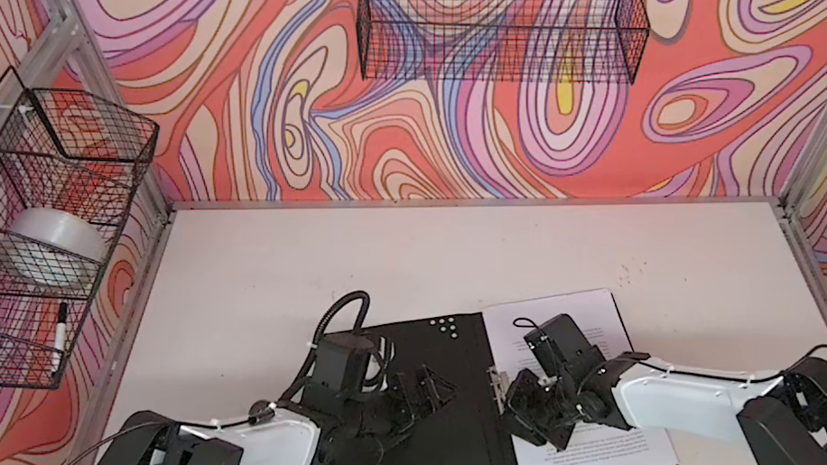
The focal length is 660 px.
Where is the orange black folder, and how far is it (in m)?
(466, 454), 0.916 m
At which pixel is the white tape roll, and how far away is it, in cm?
(51, 249), 70.9 cm
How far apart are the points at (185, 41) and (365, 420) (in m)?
0.65
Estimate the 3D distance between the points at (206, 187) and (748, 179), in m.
1.03
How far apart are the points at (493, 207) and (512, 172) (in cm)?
7.7
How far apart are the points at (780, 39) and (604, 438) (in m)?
0.68
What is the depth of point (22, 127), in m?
0.82
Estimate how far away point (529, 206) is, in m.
1.27
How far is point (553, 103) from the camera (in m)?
1.13
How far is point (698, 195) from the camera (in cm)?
129.1
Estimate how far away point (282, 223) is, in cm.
124.7
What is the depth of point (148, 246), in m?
1.23
